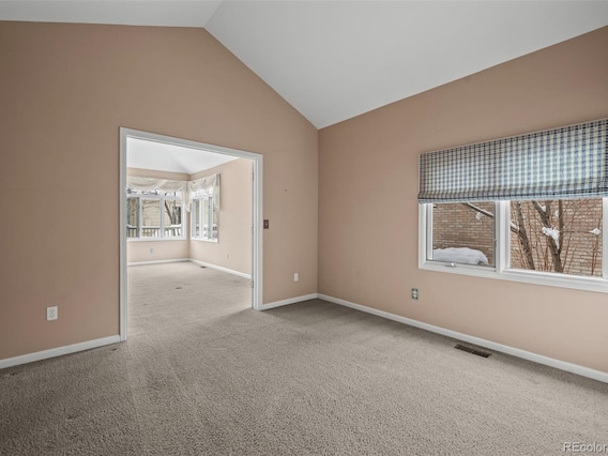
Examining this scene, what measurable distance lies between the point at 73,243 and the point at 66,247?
0.20 ft

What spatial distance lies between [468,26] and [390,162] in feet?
4.88

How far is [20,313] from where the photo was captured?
253 cm

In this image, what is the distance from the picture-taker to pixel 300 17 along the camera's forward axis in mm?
3101

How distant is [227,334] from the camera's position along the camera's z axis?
10.9 ft

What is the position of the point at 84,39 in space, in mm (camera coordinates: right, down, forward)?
(-1984, -1702, 2791)

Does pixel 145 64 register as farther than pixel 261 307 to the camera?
No

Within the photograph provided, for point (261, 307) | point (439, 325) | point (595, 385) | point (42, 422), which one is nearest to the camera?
point (42, 422)

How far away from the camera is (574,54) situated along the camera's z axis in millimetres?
2567

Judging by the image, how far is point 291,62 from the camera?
12.2ft

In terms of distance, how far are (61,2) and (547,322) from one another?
467 cm

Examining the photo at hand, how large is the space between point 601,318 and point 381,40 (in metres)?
2.94

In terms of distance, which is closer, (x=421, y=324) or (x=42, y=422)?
(x=42, y=422)

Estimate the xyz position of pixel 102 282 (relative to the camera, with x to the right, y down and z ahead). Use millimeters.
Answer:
(-1901, 508, 2921)

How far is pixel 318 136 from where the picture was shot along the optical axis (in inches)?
189

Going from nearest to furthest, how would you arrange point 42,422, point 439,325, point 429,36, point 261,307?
point 42,422 < point 429,36 < point 439,325 < point 261,307

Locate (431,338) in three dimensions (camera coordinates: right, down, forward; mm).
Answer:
(1293, 1125, 3304)

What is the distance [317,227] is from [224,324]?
201 cm

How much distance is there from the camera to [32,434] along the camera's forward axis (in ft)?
5.65

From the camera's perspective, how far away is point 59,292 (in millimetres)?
2701

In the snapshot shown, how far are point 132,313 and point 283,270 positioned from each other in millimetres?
2005

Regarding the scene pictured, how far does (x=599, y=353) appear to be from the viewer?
2.50 m

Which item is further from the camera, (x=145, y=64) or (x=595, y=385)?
(x=145, y=64)
